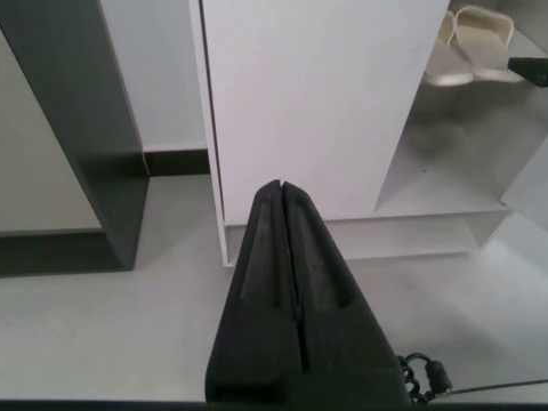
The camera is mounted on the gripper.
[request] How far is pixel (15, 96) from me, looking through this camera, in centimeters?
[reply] 37.5 cm
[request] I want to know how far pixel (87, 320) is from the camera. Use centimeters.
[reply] 59.1 cm
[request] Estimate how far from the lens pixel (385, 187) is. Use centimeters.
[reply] 62.8 cm
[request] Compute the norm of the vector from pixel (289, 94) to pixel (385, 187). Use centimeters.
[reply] 28.8 cm
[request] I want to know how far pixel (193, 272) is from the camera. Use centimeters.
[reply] 65.8 cm
